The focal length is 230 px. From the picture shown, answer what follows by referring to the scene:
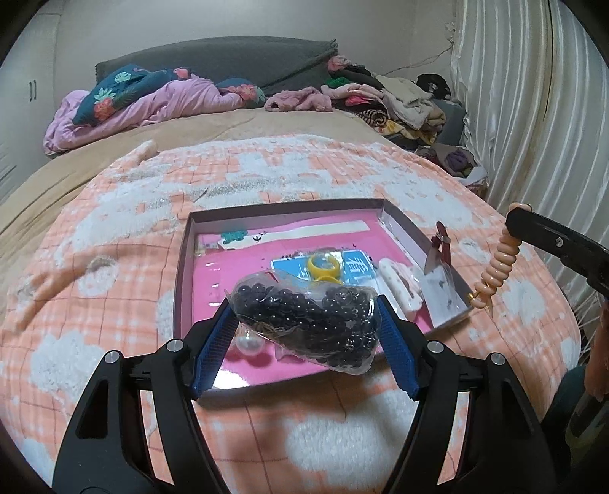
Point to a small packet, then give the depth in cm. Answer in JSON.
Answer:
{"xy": [442, 296], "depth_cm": 21.9}

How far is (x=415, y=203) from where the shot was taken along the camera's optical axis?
1.470 ft

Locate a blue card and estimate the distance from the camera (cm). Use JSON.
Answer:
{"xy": [358, 270], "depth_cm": 28.0}

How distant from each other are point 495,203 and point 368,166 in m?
1.392

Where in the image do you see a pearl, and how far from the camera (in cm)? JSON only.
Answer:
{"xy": [249, 344], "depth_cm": 16.8}

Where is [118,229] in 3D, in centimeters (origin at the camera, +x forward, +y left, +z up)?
(29.3, 30.0, 2.1)

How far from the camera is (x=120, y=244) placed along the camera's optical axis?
24.0cm

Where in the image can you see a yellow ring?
(324, 266)

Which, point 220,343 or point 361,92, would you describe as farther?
point 361,92

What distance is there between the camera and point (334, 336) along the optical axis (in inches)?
3.68

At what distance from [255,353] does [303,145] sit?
62.1 cm

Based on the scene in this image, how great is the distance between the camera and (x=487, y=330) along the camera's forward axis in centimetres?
21.4

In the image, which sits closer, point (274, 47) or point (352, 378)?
point (352, 378)

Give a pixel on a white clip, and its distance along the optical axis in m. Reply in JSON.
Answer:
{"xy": [400, 281], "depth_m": 0.236}

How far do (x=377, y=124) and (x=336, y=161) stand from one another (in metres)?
1.127

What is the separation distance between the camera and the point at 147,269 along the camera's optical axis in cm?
24.1

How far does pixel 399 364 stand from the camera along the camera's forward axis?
7.5cm

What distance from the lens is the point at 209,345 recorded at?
0.244 ft

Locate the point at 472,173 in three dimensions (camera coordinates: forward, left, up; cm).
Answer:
(120.2, -110.4, 45.0)

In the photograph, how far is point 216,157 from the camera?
21.23 inches

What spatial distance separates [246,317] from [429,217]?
0.423m

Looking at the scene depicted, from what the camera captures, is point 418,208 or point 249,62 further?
point 249,62

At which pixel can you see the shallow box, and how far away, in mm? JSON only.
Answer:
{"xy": [183, 266], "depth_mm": 222}
